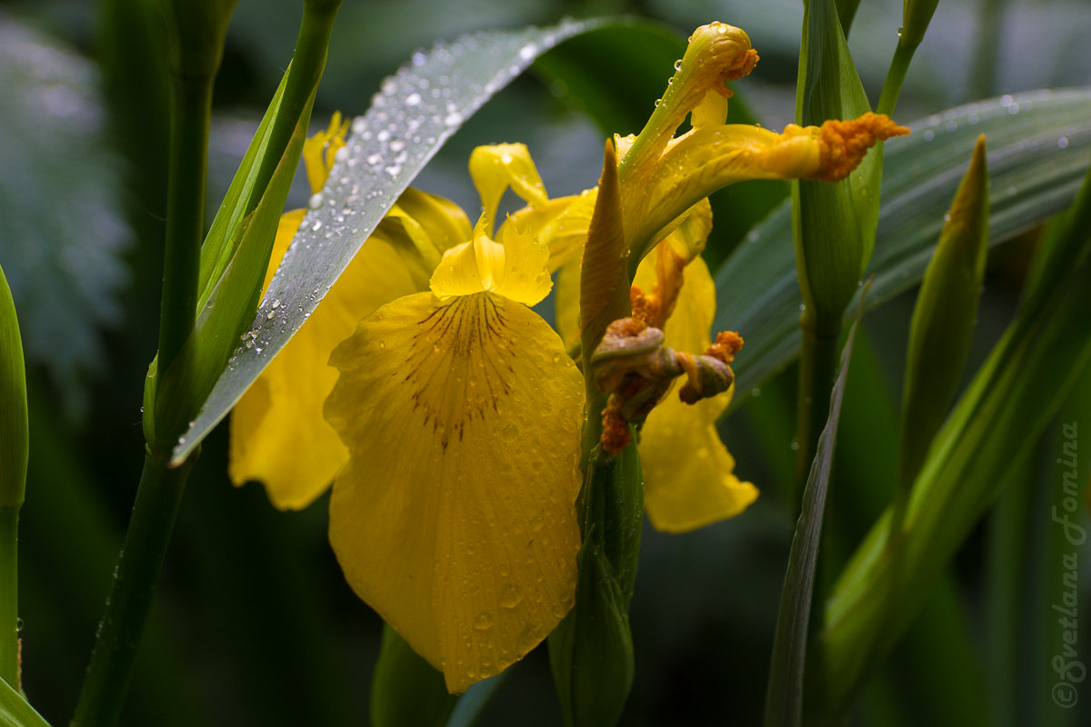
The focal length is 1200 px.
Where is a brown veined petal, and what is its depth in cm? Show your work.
Pixel: (459, 476)
Endpoints: (446, 300), (473, 682)
Apparent span = √((473 - 446)² + (682 - 300)²) = 383 px
Real span ≈ 4.9 cm
Depth = focal length × real span / apparent span = 1200 × 4.9 / 383 = 15.4 cm
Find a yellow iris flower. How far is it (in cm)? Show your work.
Pixel: (503, 377)
Endpoints: (345, 573), (754, 55)
Apparent span = √((754 - 345)² + (573 - 55)²) = 660 px
Real span ≈ 8.5 cm
Depth = focal length × real span / apparent span = 1200 × 8.5 / 660 = 15.5 cm
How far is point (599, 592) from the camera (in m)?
0.153
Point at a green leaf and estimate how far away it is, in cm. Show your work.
Pixel: (372, 185)
Endpoints: (173, 460), (565, 22)
Apparent span = √((565 - 173)² + (460 - 22)²) = 588 px
Real span ≈ 8.7 cm
Depth = focal length × real span / apparent span = 1200 × 8.7 / 588 = 17.8 cm
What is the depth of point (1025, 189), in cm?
20.5
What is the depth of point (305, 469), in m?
0.196
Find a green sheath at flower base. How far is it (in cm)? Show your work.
Pixel: (945, 316)
Endpoints: (905, 486), (984, 140)
Apparent span = √((984 - 905)² + (486 - 140)²) = 355 px
Real span ≈ 5.4 cm
Depth = focal length × real span / apparent span = 1200 × 5.4 / 355 = 18.3 cm
